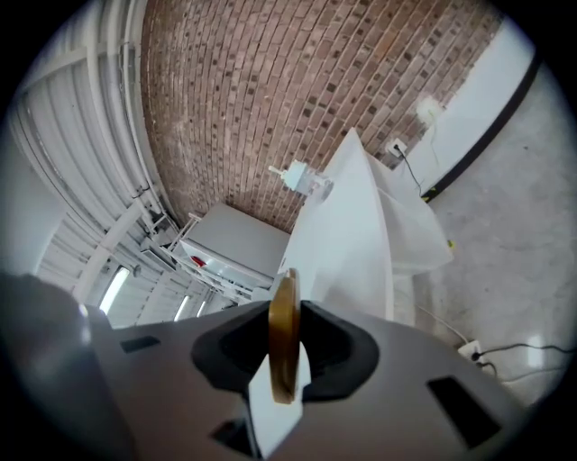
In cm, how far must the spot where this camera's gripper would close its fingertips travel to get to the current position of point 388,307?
10.6

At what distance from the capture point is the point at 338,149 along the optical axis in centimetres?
59.5

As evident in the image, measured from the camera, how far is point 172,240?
212.1cm

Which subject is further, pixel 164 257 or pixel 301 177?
pixel 164 257

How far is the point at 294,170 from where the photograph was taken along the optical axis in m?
0.416

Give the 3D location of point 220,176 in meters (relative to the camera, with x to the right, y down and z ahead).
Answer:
(-0.654, -0.534, 1.149)

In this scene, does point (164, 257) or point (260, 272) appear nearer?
point (260, 272)

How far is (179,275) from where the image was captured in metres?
3.324

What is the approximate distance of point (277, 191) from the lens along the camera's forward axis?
3.716ft

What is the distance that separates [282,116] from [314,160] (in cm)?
34.6

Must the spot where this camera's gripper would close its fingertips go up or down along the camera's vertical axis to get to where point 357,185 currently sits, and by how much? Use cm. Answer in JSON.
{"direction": "up", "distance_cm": 15.9}

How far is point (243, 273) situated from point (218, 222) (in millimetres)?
537

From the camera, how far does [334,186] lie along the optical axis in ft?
1.435

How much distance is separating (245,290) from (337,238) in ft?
4.862

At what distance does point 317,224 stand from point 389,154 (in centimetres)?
73.2

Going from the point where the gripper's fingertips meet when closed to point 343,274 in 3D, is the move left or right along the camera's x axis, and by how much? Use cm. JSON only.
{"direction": "right", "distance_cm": 9.1}

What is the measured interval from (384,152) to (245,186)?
111.3 cm

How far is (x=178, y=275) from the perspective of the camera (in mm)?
3244

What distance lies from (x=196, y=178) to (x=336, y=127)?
4.642 ft

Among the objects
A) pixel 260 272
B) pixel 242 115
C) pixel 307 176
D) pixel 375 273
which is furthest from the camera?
pixel 260 272

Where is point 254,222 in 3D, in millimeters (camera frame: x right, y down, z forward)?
(-355, -99, 1343)

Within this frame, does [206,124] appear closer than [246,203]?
Yes

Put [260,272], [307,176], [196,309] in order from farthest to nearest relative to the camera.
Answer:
[196,309], [260,272], [307,176]

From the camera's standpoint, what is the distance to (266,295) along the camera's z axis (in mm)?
1132

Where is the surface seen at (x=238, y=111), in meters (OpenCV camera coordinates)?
(-0.338, -0.799, 0.688)

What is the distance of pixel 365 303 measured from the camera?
13.4 cm

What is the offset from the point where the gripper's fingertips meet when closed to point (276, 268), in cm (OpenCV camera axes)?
(-11.2, 26.3, 105.8)
